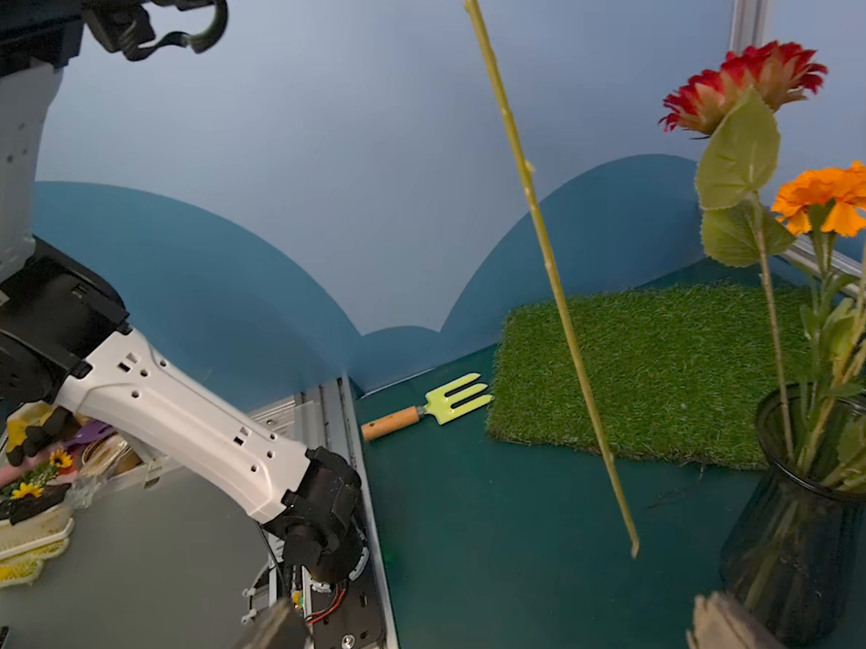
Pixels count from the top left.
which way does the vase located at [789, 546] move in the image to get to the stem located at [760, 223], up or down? Up.
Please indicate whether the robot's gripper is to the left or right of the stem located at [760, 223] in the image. Left.
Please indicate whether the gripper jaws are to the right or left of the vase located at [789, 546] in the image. Left.
